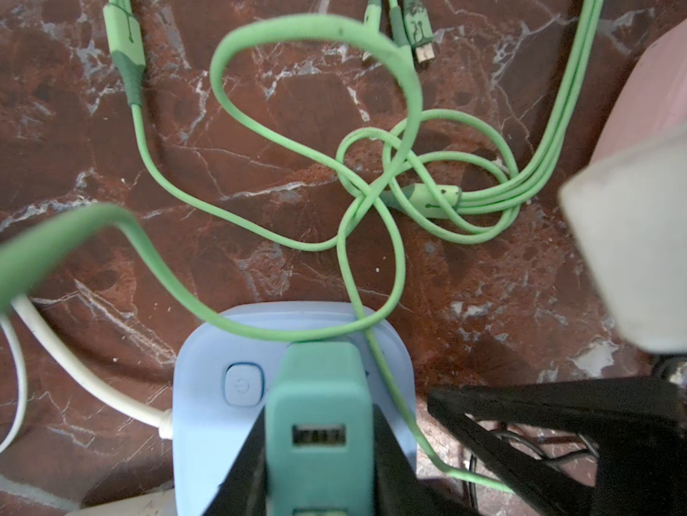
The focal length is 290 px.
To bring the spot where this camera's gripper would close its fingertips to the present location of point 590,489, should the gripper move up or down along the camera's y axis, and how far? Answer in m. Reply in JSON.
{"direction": "down", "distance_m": 0.031}

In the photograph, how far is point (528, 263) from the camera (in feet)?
0.486

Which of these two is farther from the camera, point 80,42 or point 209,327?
point 80,42

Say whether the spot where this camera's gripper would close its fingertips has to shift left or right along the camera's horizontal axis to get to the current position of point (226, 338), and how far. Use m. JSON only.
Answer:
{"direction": "left", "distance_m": 0.038}

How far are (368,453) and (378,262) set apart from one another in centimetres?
8.7

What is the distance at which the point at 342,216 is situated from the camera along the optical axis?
0.471ft

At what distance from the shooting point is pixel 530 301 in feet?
0.488

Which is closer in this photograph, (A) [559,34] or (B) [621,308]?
(B) [621,308]

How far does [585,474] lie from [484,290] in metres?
0.099

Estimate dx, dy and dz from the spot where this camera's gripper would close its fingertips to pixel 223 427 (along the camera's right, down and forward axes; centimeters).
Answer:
(-4.0, 1.2, 1.7)

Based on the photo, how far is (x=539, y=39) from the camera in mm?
146

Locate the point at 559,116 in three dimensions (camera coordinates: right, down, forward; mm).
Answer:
(99, -61, 140)

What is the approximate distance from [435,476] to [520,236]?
118 mm

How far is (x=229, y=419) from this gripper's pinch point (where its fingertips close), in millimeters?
42

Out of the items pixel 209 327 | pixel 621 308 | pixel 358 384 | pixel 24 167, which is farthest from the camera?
pixel 24 167

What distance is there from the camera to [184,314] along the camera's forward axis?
5.54 inches

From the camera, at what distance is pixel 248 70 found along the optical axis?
0.140 metres

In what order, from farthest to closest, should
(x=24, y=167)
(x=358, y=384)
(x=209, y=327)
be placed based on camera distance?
1. (x=24, y=167)
2. (x=209, y=327)
3. (x=358, y=384)

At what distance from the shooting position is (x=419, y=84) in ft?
0.471

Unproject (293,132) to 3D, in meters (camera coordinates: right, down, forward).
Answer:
(-0.025, -0.058, 0.142)

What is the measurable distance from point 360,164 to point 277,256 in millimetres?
59

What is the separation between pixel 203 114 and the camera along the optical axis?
139 mm

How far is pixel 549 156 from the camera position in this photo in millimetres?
139

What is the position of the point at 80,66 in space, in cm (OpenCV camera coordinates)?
(-13.3, -9.0, 13.6)

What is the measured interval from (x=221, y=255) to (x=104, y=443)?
109mm

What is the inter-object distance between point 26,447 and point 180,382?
113 millimetres
